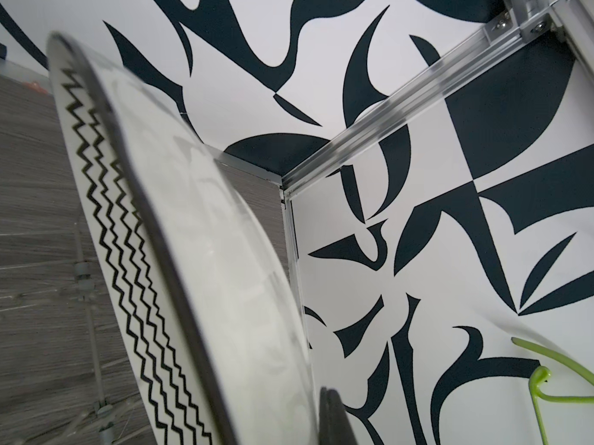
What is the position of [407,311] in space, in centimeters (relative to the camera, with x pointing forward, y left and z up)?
(40.7, -16.1, -12.1)

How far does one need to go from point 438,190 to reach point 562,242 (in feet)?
0.495

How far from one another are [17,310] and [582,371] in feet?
1.696

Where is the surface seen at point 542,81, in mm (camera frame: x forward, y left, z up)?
(348, -301, 161)

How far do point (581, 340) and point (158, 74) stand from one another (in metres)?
0.547

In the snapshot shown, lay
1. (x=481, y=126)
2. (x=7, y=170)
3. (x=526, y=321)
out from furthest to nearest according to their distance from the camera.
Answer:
1. (x=481, y=126)
2. (x=526, y=321)
3. (x=7, y=170)

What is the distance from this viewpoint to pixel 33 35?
1.039ft

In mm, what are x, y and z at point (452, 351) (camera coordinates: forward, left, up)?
(356, -201, -155)

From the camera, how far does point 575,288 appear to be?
286 mm

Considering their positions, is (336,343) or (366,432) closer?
(366,432)

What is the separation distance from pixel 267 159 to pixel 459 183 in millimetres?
322

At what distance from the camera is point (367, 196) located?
19.44 inches

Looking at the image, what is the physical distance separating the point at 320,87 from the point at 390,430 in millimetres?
469

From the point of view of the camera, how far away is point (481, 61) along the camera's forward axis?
38.8cm

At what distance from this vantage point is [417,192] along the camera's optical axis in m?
0.431

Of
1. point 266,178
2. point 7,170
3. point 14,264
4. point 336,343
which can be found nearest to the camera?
point 14,264

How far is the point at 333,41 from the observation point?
1.215ft

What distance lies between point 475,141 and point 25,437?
0.544 meters

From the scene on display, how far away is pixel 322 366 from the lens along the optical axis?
19.48 inches

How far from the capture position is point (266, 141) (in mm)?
503

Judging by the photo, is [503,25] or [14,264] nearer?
[14,264]

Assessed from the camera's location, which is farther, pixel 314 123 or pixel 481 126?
pixel 314 123

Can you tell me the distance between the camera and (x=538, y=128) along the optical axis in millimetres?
340
